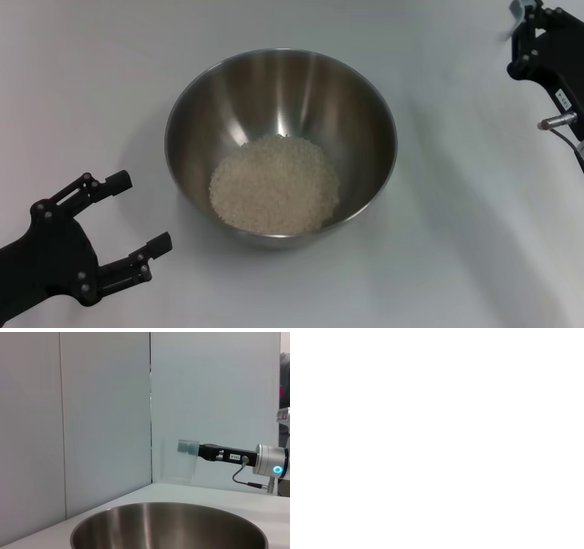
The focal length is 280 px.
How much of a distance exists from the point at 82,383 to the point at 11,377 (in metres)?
0.186

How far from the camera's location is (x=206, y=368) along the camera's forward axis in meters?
0.855

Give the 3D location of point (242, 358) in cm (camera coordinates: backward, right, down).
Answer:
(-80.0, 28.8, -23.9)

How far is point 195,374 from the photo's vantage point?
873 mm

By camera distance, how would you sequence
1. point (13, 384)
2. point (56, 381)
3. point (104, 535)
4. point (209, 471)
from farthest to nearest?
point (209, 471)
point (56, 381)
point (13, 384)
point (104, 535)

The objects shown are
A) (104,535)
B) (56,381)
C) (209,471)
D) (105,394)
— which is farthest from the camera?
(209,471)

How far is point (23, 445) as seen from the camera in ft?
1.757

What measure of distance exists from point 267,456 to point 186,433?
399mm

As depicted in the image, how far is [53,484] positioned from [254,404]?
0.583 metres

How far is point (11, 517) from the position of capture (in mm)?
520

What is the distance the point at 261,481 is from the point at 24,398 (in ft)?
2.175

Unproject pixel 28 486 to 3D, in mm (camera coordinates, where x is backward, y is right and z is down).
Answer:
(-549, -224, 89)

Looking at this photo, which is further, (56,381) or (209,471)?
(209,471)

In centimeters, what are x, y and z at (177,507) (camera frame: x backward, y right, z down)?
(-40.7, 5.2, 9.7)

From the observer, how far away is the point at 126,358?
82.5cm

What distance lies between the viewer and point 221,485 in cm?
86.2

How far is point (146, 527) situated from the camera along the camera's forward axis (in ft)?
1.318

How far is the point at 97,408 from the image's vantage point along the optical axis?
71.8 cm

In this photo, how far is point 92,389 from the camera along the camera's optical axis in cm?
70.2

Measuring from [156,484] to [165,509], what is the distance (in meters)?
0.551

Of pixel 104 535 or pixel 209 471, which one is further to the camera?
pixel 209 471

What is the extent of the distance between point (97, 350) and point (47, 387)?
0.196m

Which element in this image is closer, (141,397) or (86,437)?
(86,437)
